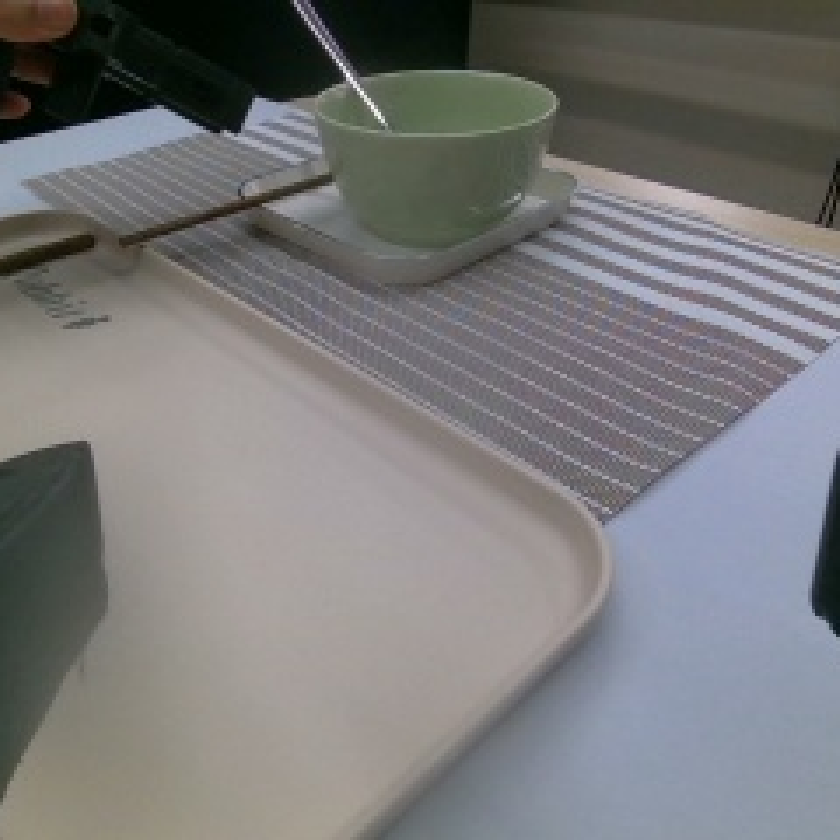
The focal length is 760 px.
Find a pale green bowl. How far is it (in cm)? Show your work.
Pixel: (432, 180)
Edge pixels: (327, 159), (540, 159)
Apparent size = 540 - 327 = 213 px
True size ≈ 10.0 cm
Depth = focal length · true size / apparent size = 760 · 10.0 / 213 = 35.7 cm
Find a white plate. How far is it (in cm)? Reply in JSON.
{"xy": [351, 243], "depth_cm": 38.7}
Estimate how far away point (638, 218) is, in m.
0.416
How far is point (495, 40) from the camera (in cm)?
150.4
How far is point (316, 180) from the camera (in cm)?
43.0
